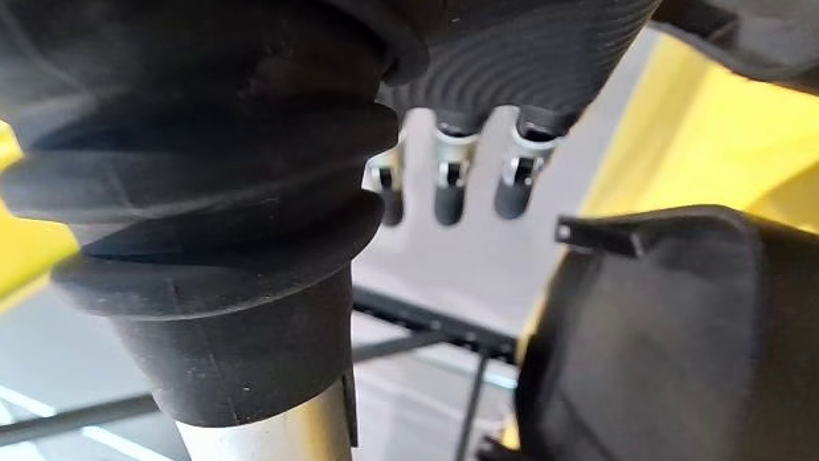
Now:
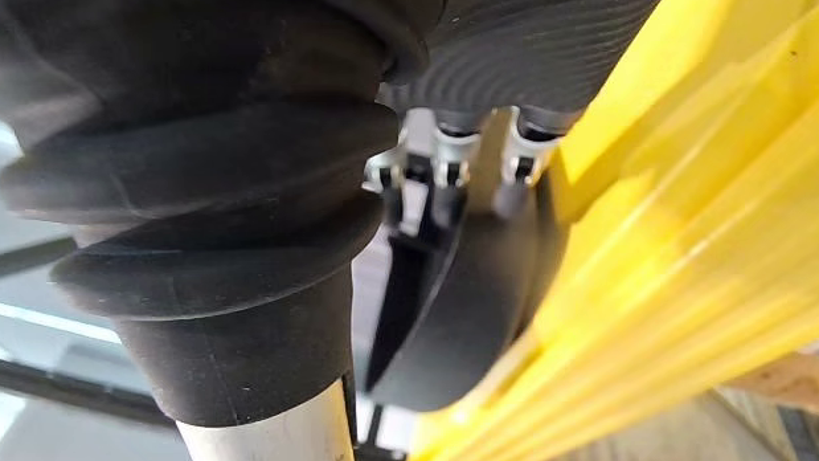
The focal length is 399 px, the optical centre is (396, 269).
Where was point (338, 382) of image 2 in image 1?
on the gripper
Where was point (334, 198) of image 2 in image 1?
on the gripper
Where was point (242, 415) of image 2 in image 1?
on the gripper
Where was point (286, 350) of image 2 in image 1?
on the gripper
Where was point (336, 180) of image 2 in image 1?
on the gripper
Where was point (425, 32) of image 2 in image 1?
on the gripper
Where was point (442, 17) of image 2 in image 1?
on the gripper
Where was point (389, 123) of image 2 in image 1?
on the gripper
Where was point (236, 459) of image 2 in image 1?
moved
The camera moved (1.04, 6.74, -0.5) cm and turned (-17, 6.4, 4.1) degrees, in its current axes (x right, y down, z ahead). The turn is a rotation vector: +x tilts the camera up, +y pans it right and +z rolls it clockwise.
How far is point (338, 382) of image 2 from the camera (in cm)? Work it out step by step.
Same point in image 1: it moves with the camera, so can't triangulate
Depth by eye: about 9.3 cm
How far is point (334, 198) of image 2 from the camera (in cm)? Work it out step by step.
Same point in image 1: it moves with the camera, so can't triangulate
Depth by eye: about 6.7 cm
